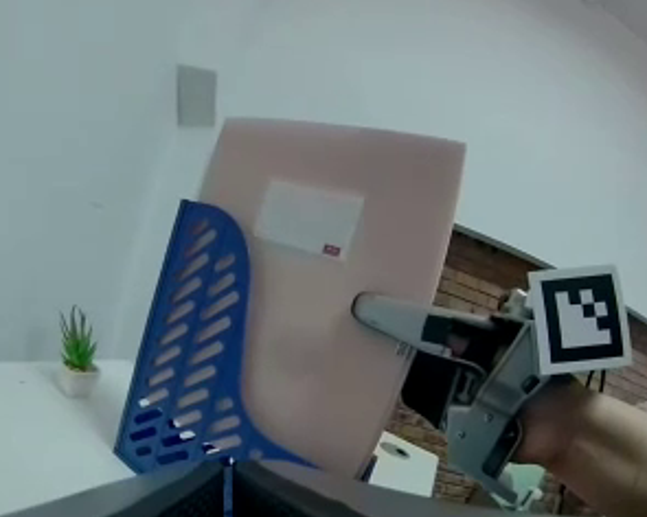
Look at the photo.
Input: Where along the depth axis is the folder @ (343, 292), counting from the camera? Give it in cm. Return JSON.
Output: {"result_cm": 27.3}
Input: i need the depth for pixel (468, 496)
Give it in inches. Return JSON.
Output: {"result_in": 54.4}
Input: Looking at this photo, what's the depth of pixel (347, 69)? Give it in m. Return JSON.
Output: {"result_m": 1.288}
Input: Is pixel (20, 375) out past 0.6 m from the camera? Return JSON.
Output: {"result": false}
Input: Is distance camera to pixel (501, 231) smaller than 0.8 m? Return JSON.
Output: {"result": false}
